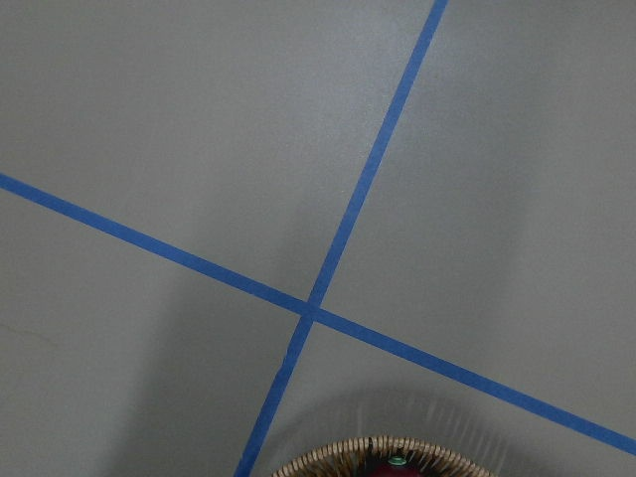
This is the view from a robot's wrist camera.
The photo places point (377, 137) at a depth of 35.6 centimeters.
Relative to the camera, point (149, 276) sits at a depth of 33.4 centimeters.
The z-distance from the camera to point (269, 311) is 33.2 centimeters.
